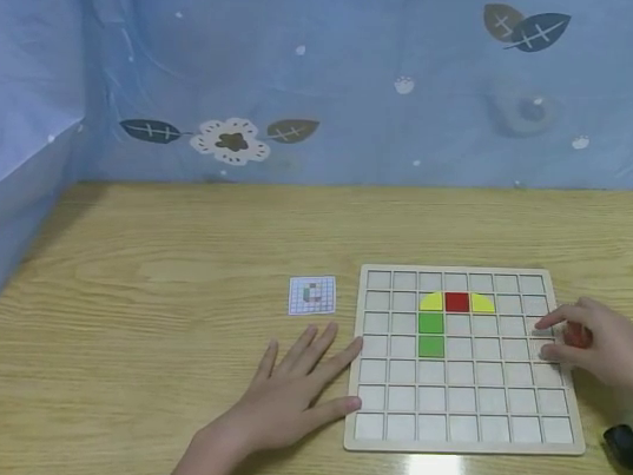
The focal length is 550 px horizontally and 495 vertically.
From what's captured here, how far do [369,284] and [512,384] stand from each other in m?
0.195

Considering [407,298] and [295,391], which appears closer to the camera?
[295,391]

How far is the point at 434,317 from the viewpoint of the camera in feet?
1.951

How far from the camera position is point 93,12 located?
0.583 meters

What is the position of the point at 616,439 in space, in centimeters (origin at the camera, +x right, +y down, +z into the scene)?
(26.8, 20.2, 47.4)

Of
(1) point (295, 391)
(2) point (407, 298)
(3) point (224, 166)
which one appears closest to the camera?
(1) point (295, 391)

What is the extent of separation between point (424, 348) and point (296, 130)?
315 mm

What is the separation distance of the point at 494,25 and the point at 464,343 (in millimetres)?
364

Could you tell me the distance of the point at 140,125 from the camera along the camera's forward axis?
67.6 centimetres

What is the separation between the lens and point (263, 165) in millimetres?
731

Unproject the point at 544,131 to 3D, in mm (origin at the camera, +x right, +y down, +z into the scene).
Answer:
(272, -140, 619)

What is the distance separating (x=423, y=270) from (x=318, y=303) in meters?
0.128

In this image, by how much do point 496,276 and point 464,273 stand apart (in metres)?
0.038

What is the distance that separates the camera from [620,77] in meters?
0.537

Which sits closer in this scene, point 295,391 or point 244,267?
point 295,391

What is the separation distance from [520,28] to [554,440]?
17.52 inches

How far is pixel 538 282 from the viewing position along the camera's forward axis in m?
0.611

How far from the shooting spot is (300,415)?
1.663 feet

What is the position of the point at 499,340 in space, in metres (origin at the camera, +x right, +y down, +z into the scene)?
(0.194, 0.122, 0.572)

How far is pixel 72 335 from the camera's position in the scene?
0.642 metres

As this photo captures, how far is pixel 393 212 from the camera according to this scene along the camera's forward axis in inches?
27.81

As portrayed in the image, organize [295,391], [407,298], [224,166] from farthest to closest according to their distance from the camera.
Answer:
[224,166] → [407,298] → [295,391]
